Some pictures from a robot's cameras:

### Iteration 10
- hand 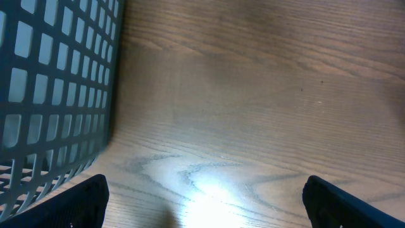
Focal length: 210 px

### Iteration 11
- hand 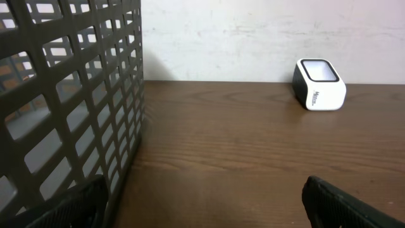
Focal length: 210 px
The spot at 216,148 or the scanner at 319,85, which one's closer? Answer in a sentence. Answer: The nearer one is the spot at 216,148.
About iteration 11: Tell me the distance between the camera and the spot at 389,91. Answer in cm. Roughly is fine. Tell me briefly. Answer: Depth: 57 cm.
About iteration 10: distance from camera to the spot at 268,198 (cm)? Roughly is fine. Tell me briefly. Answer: 36 cm.
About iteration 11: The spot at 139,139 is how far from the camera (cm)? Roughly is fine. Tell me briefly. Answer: Looks like 36 cm.
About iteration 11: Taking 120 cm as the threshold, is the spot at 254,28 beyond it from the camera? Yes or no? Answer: no
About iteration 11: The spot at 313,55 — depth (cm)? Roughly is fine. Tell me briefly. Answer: Approximately 57 cm.
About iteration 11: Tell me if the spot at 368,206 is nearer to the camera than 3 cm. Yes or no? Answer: no
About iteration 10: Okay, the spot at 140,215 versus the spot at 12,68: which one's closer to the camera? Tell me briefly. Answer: Closer: the spot at 12,68
